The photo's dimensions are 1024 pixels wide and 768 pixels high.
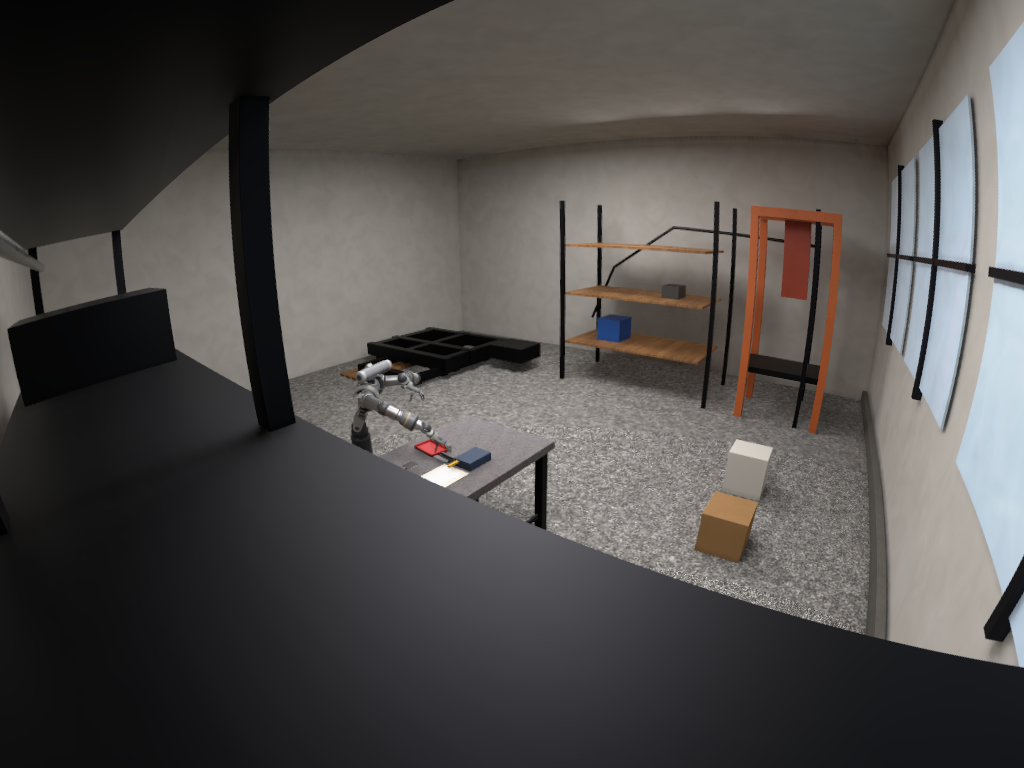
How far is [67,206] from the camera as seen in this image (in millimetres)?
1059

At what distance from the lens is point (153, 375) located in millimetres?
1207

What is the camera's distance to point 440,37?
10.251 ft

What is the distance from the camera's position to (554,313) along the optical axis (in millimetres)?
9426

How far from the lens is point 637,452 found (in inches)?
195.59

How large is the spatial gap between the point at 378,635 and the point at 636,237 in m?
8.373

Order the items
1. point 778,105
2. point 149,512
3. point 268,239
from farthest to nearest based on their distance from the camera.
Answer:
1. point 778,105
2. point 268,239
3. point 149,512

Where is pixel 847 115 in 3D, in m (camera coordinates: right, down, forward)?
(4.027, -3.222, 4.047)

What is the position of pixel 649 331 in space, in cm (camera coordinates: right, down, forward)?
(247.4, -94.5, 826.5)

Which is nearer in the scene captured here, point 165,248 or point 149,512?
point 149,512

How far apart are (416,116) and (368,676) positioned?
678.7 cm

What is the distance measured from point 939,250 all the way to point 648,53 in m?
2.933

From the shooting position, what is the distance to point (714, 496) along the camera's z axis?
11.229ft

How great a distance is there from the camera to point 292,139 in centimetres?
610.5

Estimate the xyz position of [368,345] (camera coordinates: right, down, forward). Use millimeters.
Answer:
(-2679, -719, 8567)

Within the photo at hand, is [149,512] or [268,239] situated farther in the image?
[268,239]

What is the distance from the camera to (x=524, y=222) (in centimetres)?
926.2

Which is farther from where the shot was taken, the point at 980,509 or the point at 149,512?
the point at 980,509

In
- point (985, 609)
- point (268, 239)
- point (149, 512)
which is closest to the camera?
point (149, 512)

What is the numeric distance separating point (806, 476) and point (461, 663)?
5.000m

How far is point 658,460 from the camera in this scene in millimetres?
4771

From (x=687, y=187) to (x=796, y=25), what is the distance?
490.0 cm

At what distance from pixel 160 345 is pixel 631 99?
5.621 meters
